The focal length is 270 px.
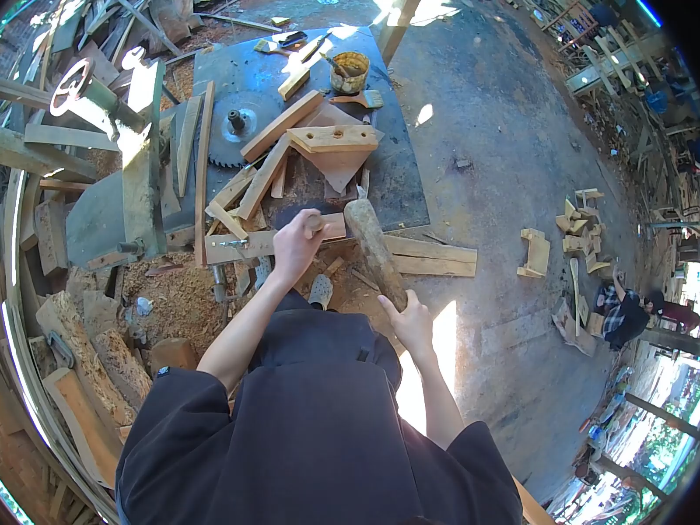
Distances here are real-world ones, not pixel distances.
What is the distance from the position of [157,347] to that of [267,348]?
1.21 m

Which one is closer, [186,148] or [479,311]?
[186,148]

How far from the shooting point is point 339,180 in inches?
28.01

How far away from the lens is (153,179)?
1.622ft

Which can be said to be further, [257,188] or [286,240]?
[257,188]

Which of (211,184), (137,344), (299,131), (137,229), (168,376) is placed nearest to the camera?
(168,376)

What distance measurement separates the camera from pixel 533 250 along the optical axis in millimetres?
1499

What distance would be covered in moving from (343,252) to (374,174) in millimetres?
763

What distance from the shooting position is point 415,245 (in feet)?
5.04

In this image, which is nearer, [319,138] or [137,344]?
[319,138]

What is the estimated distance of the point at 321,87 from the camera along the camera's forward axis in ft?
2.49

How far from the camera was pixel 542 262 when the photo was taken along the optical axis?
148.1 centimetres

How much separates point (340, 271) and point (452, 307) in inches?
29.05

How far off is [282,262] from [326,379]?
24.3 centimetres

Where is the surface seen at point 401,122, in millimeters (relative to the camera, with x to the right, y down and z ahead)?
(175, -459, 786)

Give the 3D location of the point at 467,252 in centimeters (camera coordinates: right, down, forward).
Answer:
(73.7, -6.7, 158.0)

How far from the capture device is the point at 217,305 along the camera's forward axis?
144.7cm

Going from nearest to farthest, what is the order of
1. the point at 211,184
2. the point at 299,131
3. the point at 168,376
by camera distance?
the point at 168,376
the point at 299,131
the point at 211,184

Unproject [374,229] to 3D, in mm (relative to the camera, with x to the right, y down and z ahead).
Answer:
(51, -68, 562)

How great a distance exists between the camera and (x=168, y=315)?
1362 mm

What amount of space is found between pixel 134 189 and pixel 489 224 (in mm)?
1813

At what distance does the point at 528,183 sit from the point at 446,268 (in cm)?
101.4

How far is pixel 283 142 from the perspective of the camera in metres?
0.70
